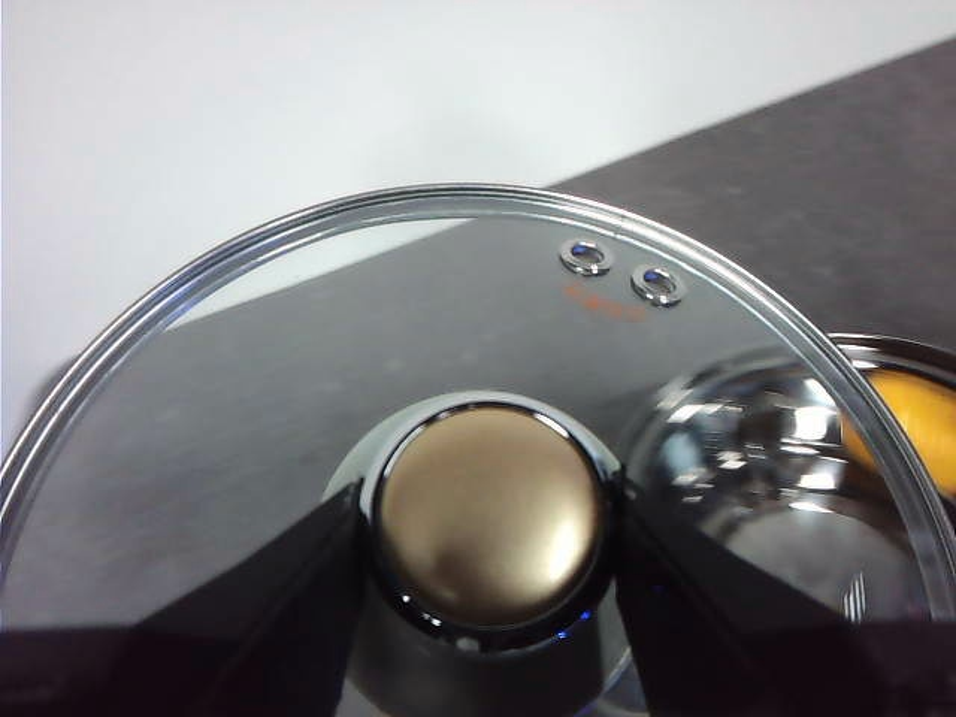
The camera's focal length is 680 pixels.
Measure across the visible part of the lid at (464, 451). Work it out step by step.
True size ≈ 21.0 cm
Edges: (11, 451), (913, 451)
Apparent size = 913 − 11 = 902 px
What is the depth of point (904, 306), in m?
0.575
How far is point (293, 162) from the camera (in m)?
0.726
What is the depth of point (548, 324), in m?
0.631
